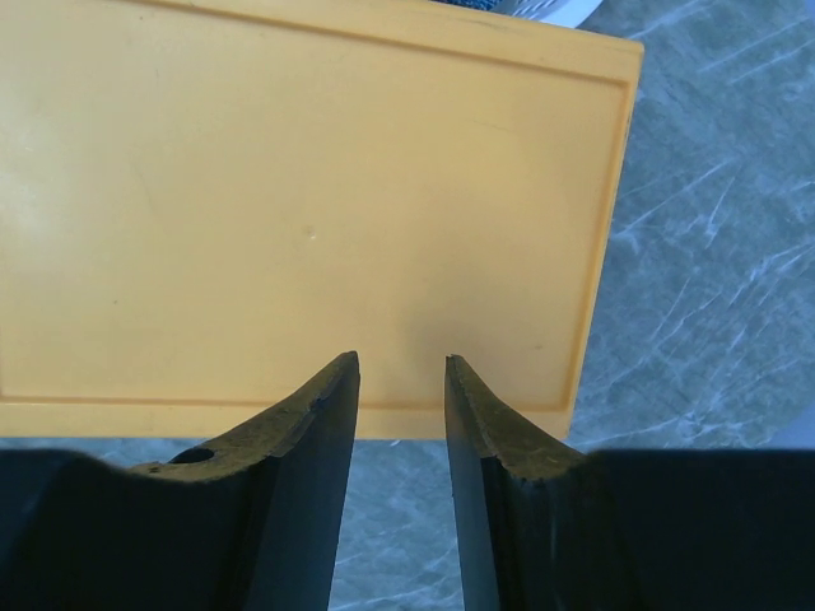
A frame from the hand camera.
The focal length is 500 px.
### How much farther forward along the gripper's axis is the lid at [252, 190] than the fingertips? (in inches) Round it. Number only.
2

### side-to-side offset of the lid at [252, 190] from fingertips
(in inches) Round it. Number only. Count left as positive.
2

